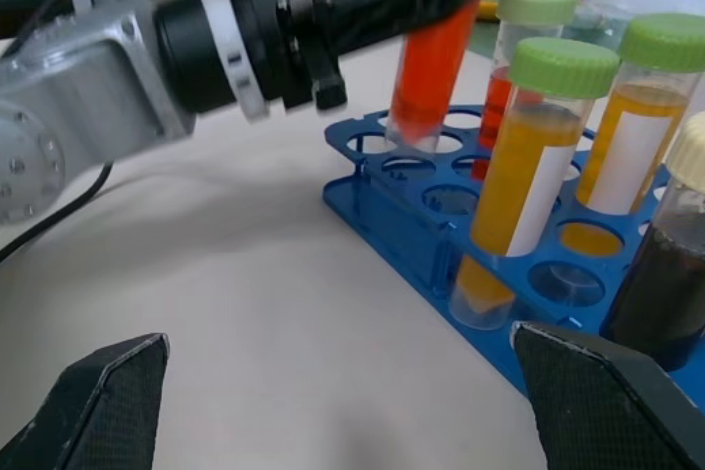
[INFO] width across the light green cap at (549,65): 34 mm
